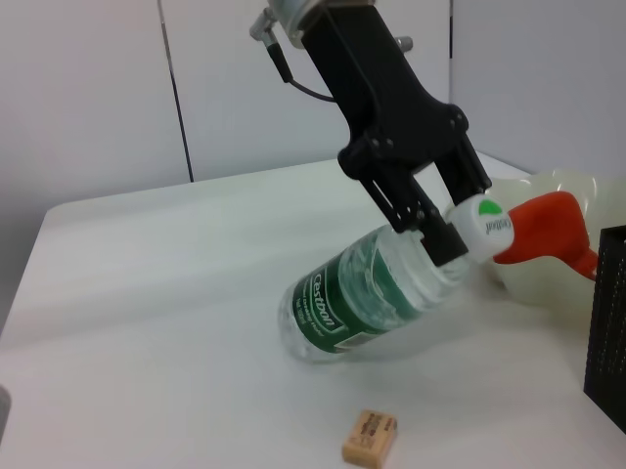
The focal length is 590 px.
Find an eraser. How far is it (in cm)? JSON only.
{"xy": [371, 436], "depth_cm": 33.6}
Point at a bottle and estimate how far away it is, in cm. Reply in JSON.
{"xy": [367, 298], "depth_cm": 34.7}
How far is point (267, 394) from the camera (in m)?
0.40
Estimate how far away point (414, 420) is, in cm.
36.1
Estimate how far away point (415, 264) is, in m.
0.33
